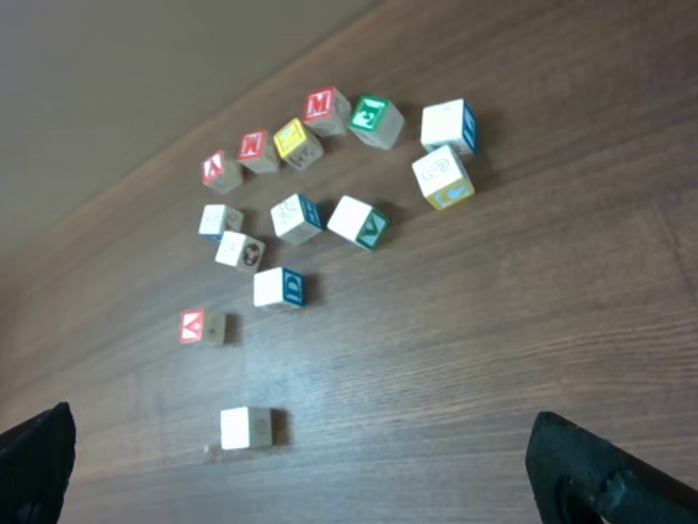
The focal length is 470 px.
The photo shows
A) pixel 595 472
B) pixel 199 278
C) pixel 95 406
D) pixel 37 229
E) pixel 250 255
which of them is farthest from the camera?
pixel 37 229

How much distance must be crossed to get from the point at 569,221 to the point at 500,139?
8.2cm

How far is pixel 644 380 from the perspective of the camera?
27.3cm

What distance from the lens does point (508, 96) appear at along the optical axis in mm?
363

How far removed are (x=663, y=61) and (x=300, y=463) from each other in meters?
0.370

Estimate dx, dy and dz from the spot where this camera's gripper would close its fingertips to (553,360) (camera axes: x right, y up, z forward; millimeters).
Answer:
(132, -25, 204)

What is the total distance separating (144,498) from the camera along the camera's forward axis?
1.436 ft

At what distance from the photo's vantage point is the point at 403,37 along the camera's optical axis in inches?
17.00

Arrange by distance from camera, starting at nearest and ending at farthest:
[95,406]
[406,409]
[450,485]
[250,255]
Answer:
[450,485] < [406,409] < [250,255] < [95,406]

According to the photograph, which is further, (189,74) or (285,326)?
(189,74)

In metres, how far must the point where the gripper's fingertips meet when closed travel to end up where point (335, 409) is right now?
0.278

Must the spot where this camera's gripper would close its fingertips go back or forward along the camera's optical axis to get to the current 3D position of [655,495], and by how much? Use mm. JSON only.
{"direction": "back", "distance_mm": 27}

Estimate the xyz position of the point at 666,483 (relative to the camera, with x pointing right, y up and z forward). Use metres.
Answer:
(0.044, -0.031, 0.070)

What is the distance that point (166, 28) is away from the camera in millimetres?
439

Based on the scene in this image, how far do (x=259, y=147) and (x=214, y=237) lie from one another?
0.328 feet

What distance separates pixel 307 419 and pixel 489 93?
289 millimetres

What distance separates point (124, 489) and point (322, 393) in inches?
10.09

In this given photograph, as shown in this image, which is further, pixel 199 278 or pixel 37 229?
pixel 37 229

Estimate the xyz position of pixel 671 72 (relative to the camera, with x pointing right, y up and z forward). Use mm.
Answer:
(198, 118, 311)

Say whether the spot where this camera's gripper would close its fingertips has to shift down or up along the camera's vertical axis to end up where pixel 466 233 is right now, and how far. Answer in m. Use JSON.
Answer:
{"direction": "up", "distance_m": 0.055}

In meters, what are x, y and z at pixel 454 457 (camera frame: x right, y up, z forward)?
(0.067, -0.125, 0.309)

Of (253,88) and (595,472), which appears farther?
(253,88)

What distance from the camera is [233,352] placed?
0.431 meters

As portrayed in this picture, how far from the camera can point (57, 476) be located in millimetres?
84

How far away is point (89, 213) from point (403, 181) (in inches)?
19.51

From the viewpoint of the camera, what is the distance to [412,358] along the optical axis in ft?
1.125

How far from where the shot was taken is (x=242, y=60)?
1.616 ft
